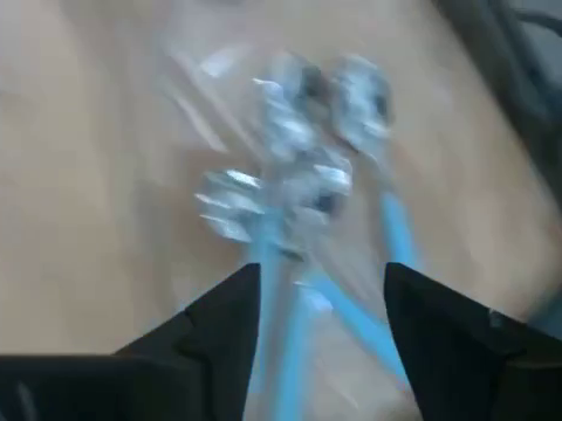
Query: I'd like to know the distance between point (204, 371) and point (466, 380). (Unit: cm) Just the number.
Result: 4.6
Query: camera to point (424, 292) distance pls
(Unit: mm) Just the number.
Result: 83
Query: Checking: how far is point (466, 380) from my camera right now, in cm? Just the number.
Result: 6.6
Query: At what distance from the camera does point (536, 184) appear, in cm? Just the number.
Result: 21.9
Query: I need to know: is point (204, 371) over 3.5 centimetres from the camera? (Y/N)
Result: Y
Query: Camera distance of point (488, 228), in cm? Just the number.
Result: 21.3
